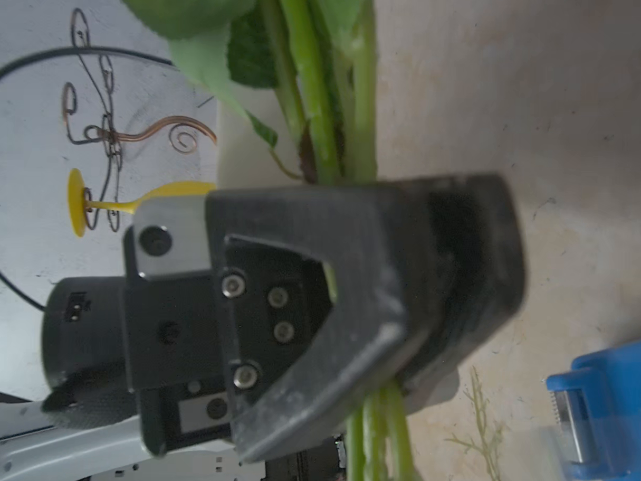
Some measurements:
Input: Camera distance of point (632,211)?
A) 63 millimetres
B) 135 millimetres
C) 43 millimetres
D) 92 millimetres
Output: B
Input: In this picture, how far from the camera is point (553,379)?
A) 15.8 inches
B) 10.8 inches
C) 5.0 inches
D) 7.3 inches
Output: C
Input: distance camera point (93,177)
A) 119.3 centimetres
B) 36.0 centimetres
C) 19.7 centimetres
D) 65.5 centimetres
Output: D
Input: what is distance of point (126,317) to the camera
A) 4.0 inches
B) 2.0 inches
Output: A
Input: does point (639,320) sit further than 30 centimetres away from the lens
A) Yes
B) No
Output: B
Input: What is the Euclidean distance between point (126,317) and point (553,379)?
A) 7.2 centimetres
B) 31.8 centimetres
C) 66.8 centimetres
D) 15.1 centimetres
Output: D
